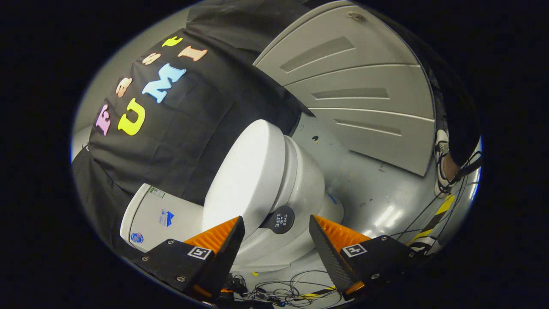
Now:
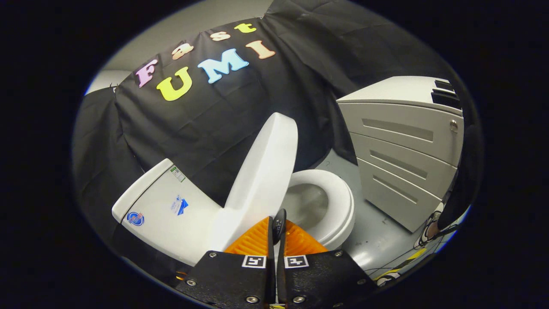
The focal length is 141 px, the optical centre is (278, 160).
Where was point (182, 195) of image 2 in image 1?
[166, 208]
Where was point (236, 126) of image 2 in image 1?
[199, 129]
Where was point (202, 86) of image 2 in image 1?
[154, 108]
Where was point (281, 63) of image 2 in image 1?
[216, 56]
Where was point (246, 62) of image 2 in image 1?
[183, 70]
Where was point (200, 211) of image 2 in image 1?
[186, 218]
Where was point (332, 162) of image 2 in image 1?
[305, 125]
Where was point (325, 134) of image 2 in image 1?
[289, 101]
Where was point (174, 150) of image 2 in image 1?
[159, 175]
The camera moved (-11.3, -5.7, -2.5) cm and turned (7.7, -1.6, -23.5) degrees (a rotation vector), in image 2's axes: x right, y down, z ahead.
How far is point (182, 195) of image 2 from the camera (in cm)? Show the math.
In image 1: (166, 208)
Lens distortion: too large to triangulate
Depth ≈ 33.0 cm
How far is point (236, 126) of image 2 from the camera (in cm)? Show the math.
In image 1: (199, 129)
Lens distortion: too large to triangulate
Depth ≈ 92.2 cm
